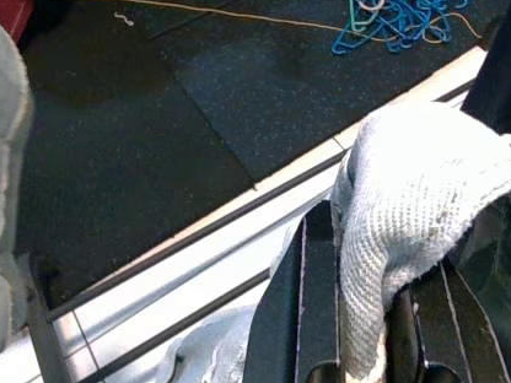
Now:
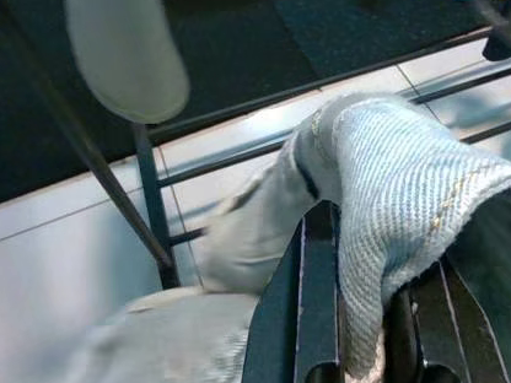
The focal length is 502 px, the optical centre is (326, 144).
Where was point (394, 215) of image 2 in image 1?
moved
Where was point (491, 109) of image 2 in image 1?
hidden
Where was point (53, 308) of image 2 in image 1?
out of view
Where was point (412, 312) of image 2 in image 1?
on the gripper
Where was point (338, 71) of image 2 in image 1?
[274, 163]
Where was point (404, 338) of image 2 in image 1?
on the gripper
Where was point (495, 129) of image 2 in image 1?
hidden
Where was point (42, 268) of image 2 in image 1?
out of view
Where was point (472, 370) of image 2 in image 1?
on the gripper
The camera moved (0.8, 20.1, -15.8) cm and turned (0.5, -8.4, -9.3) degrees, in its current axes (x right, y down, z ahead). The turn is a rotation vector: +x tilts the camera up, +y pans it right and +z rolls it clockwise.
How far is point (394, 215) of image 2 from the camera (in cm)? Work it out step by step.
Match in image 1: it moved, so can't triangulate
Depth by eye: about 7.1 cm
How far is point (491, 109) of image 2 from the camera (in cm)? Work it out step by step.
Match in image 1: hidden, so can't triangulate
Depth by eye: about 104.1 cm
